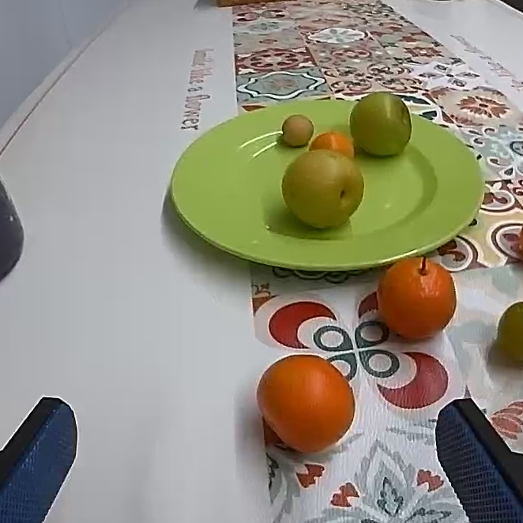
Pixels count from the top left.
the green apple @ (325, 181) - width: 5 centimeters
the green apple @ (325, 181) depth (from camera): 28 centimeters
